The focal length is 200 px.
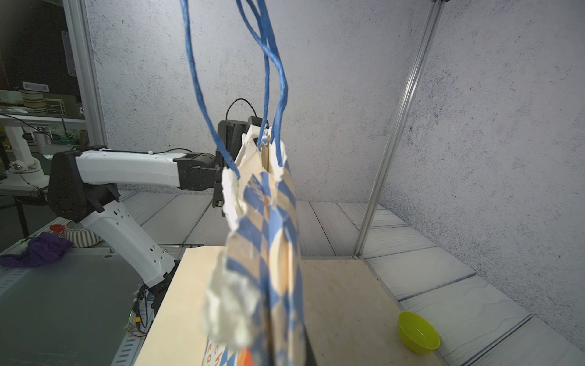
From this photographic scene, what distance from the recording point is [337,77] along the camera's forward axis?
0.68 metres

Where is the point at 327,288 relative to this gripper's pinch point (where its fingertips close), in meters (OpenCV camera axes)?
(0.134, 0.257, 0.625)

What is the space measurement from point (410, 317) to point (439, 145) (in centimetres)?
50.7

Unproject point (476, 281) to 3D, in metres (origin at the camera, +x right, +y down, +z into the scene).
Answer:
(0.500, 0.216, 0.546)

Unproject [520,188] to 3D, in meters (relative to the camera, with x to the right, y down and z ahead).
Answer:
(0.538, -0.015, 0.474)

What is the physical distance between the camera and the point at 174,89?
59.1cm

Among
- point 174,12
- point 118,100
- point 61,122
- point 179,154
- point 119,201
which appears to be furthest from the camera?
point 61,122

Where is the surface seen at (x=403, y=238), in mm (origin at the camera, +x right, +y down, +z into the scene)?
(423, 152, 758)

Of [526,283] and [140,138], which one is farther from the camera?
[140,138]

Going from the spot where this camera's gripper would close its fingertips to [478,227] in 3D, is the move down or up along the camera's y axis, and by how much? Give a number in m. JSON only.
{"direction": "down", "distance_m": 0.031}

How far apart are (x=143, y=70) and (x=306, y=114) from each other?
0.48 metres

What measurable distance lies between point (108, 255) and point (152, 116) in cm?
45.6

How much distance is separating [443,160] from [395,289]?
0.45 meters

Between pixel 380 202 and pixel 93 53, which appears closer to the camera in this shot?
pixel 93 53

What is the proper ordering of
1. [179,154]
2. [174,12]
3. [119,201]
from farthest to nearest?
[174,12], [119,201], [179,154]

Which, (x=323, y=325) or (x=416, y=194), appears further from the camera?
(x=416, y=194)

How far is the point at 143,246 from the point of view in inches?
17.70

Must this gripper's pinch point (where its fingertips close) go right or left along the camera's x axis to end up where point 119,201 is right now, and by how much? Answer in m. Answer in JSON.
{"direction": "left", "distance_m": 0.358}

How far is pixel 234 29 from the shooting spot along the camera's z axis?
1.850ft

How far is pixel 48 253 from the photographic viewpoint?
614mm

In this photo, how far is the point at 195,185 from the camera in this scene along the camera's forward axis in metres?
0.38

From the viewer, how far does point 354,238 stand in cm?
92.2

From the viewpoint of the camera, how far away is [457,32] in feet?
1.98

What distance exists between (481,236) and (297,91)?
2.139 ft

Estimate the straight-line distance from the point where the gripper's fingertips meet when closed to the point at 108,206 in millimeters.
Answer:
477

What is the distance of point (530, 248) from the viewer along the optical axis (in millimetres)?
457

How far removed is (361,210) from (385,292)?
305 millimetres
